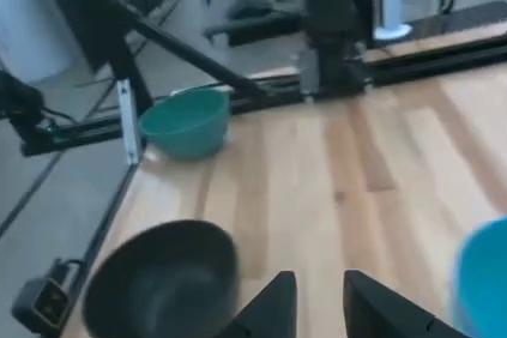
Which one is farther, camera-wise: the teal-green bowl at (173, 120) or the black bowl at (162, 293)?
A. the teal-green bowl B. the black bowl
A
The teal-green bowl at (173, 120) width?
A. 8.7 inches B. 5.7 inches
B
